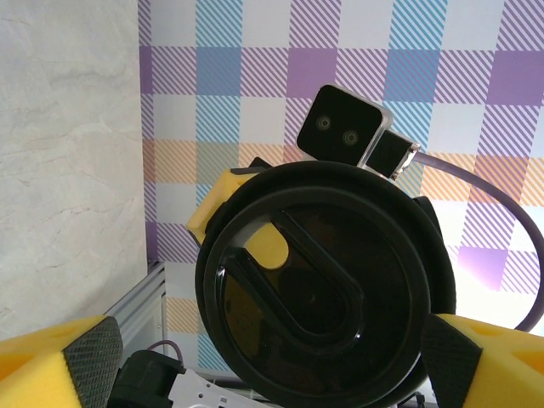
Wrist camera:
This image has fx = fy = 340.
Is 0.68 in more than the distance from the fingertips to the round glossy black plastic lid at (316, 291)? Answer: no
